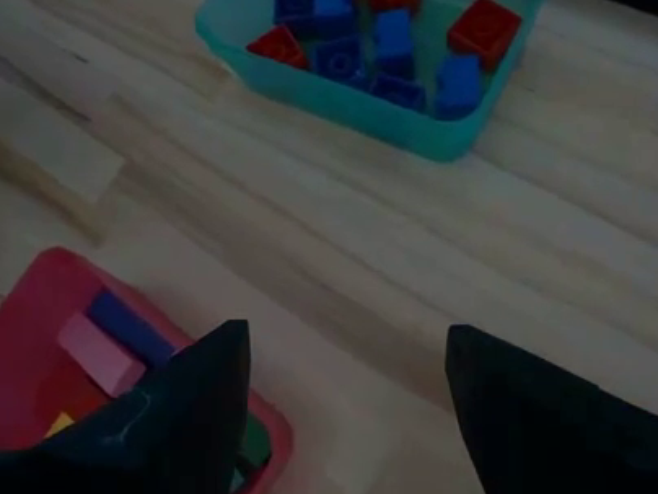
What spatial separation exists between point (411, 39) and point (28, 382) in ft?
1.074

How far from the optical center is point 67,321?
1.104 feet

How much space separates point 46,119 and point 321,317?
0.281 meters

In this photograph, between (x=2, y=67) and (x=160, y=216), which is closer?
(x=160, y=216)

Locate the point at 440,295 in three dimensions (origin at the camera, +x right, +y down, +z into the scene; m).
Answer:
(0.065, 0.029, 0.314)

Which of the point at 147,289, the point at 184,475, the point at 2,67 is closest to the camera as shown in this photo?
the point at 184,475

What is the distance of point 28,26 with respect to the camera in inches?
17.61

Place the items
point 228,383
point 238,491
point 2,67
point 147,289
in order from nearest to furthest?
point 228,383 < point 238,491 < point 147,289 < point 2,67

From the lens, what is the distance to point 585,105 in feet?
1.070

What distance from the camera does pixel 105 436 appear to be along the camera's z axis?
0.195 ft

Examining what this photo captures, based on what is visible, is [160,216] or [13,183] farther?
[13,183]

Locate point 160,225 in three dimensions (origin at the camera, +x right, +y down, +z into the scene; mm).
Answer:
(-119, -15, 367)

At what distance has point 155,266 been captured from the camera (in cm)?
35.9

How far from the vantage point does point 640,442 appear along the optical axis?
62mm

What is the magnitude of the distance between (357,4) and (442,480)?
0.995 feet

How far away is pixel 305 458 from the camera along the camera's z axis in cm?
30.5

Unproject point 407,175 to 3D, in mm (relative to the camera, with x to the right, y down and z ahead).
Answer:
(50, -45, 339)

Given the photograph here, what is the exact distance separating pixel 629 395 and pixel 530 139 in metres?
0.154

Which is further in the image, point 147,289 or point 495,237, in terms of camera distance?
point 147,289

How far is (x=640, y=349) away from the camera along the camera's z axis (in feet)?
0.936

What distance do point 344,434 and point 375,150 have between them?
17.7 cm

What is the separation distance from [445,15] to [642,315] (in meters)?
0.222

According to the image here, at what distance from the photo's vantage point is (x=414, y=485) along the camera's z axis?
0.290 meters
